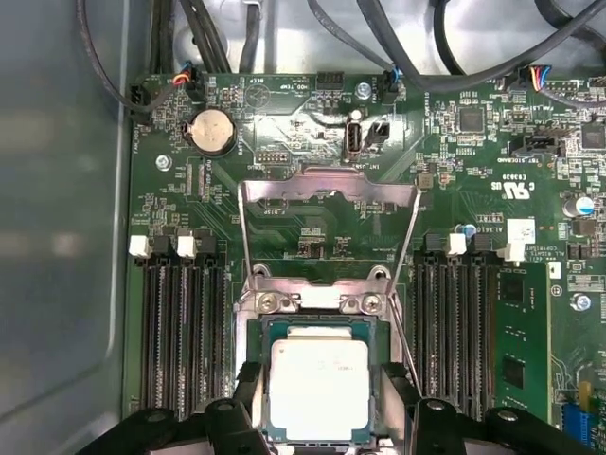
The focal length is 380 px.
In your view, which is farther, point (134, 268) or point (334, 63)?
point (334, 63)

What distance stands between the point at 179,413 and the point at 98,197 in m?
0.102

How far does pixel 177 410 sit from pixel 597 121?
0.782ft

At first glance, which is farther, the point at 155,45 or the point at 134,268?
the point at 155,45

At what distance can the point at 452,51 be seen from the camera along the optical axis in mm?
193

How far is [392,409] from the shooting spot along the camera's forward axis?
127mm

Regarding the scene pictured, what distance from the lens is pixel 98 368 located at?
0.156 meters

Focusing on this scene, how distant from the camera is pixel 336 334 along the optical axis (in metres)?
0.166

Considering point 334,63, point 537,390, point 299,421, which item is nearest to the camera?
point 537,390

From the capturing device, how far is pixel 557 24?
0.170 meters

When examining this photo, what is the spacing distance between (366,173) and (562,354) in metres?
0.122

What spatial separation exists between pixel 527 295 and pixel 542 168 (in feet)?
0.220

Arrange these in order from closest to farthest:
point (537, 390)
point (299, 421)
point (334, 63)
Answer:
point (537, 390) → point (299, 421) → point (334, 63)

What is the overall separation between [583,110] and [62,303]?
240 mm

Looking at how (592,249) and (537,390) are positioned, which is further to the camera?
(592,249)

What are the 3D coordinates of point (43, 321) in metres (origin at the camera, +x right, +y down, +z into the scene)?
(-0.086, 0.030, 0.124)

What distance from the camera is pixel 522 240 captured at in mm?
174

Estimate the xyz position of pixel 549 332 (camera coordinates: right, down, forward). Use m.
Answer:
(0.093, 0.037, 0.138)

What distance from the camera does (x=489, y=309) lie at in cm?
16.6

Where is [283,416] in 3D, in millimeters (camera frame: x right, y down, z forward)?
(-7, 80, 162)

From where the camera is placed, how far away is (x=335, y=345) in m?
0.163

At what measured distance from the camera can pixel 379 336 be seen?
16.9 cm

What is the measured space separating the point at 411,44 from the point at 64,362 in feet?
0.697
